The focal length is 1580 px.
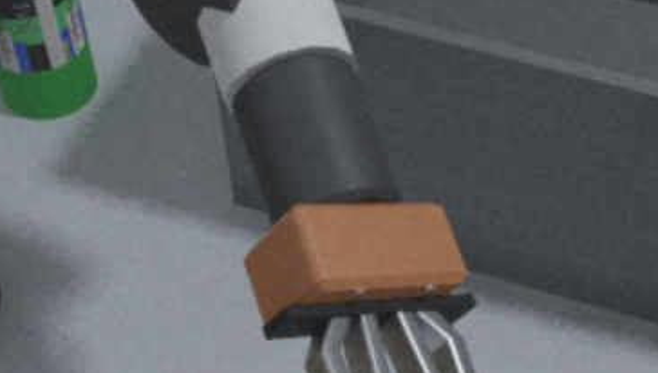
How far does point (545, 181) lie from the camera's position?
815 millimetres

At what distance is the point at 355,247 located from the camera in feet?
1.95

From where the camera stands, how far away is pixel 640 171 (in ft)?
2.56

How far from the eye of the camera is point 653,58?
99.7 cm

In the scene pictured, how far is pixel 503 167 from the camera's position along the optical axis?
820 mm

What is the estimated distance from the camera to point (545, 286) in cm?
87.7

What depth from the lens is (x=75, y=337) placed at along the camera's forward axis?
2.883ft

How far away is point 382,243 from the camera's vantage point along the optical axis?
60.2 centimetres

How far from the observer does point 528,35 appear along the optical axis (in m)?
1.02
